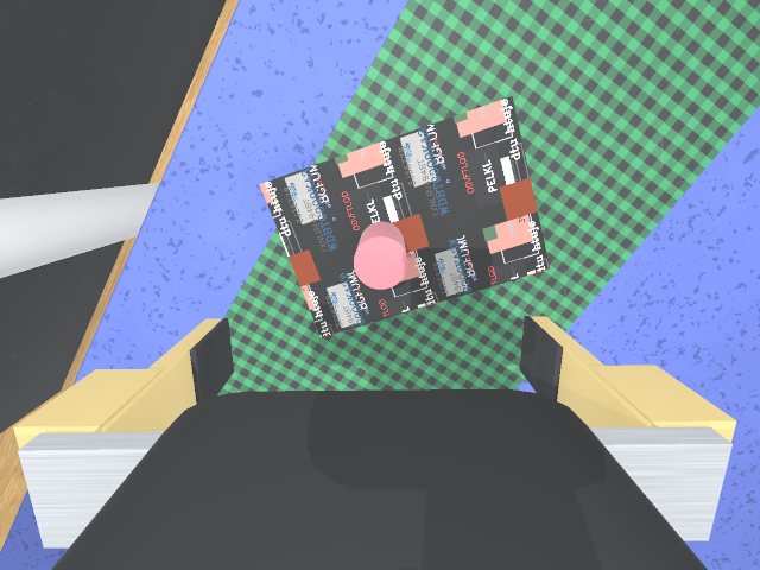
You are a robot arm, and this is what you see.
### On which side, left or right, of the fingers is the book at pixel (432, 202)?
Right.

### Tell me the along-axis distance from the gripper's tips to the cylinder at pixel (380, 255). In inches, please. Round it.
About 4 inches.

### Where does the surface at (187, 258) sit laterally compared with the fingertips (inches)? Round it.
6 inches left.

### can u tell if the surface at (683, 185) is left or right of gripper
Right.

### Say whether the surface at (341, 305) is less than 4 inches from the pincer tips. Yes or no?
No.

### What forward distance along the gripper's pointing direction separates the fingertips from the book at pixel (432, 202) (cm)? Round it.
About 17 centimetres.

